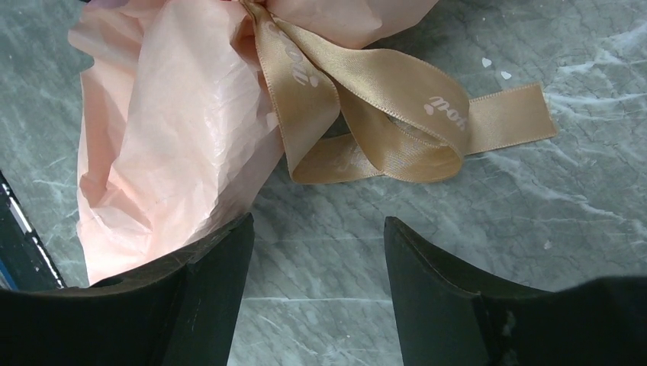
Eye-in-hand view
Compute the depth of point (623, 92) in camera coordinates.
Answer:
About 14.1 cm from the camera.
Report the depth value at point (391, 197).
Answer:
Estimated at 18.2 cm.
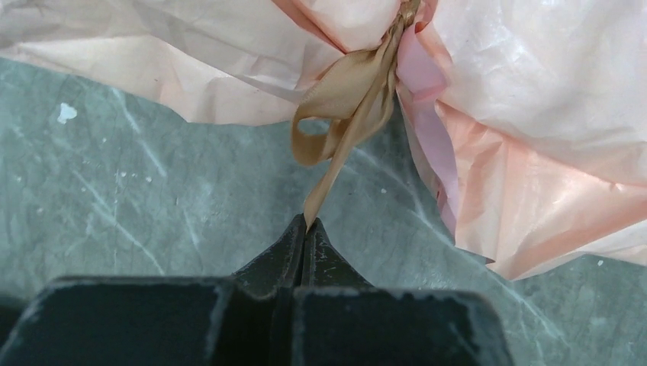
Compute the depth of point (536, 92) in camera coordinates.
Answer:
About 11.1 cm from the camera.
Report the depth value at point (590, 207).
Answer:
Estimated at 12.7 cm.
